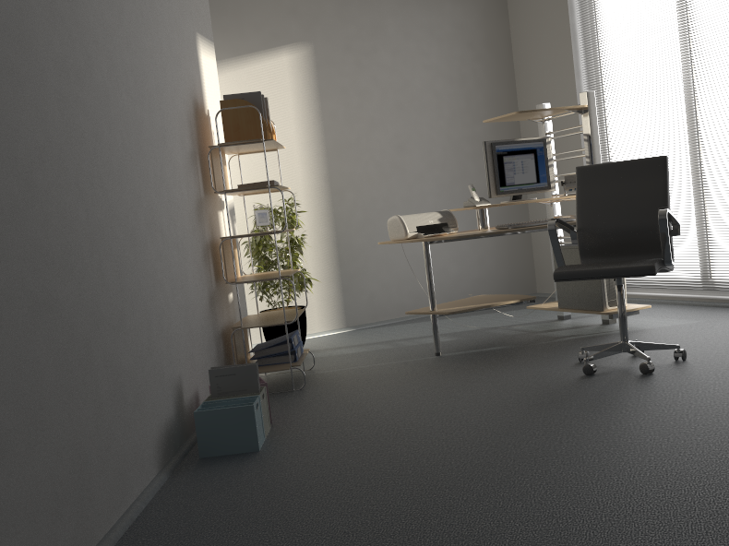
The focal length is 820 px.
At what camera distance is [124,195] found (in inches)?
122

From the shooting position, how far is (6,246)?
2.09 metres

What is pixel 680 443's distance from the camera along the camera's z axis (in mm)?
2802

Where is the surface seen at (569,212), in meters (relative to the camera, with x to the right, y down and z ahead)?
(1.76, -0.52, 6.95)

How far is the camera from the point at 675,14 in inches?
231

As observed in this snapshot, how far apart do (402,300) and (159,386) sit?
3.81 metres

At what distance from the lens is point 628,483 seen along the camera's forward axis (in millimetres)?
2482

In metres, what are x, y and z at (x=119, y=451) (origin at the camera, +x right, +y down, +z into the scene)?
(-0.81, 0.59, 2.74)

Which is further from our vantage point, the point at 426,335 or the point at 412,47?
the point at 412,47

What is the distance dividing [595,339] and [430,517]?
283 centimetres

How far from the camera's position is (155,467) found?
310cm

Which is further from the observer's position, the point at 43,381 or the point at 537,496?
the point at 537,496

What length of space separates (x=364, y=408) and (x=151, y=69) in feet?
6.02

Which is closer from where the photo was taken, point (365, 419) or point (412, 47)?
point (365, 419)

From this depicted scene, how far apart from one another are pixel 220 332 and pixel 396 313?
2566 millimetres

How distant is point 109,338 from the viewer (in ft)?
9.06

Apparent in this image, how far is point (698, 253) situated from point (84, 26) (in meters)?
4.71

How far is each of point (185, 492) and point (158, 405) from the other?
0.42 m

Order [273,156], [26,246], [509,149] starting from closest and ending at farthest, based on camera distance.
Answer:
1. [26,246]
2. [509,149]
3. [273,156]

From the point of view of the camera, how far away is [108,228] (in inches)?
113

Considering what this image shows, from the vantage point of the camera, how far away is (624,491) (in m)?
2.43

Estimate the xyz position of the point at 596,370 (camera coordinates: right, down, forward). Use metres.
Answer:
(1.15, 0.48, 4.03)

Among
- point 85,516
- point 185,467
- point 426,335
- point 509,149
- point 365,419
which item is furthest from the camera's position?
point 426,335
